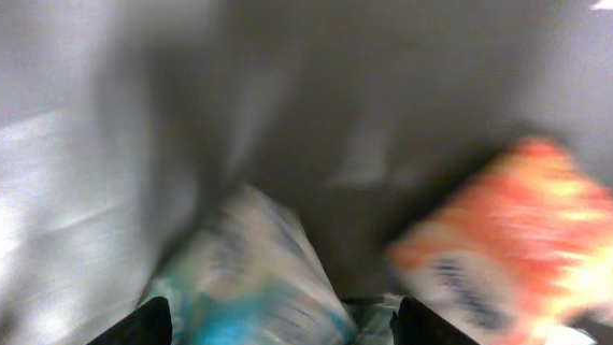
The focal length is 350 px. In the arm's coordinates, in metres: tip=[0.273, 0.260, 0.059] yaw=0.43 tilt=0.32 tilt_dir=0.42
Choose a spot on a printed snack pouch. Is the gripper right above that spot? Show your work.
Printed snack pouch: at (509, 259)
Going straight down, the gripper lands at: (244, 239)
Error right in the image ~ 0.085 m
Error up in the image ~ -0.001 m
Image right, in the arm's axes = (cos(yaw), sin(yaw)) = (cos(0.43), sin(0.43)) = (0.909, 0.417)
Image up, in the arm's axes = (-sin(yaw), cos(yaw)) = (-0.417, 0.909)
Move = error right * image right + error up * image up = 0.085 * (0.909, 0.417) + (-0.001) * (-0.417, 0.909) = (0.078, 0.035) m
Goal = tip + move = (0.273, 0.260) + (0.078, 0.035) = (0.351, 0.295) m
Length of the move = sqrt(0.078**2 + 0.035**2) = 0.085 m
Lined up (within 0.02 m)? 0.085 >= 0.02, so no
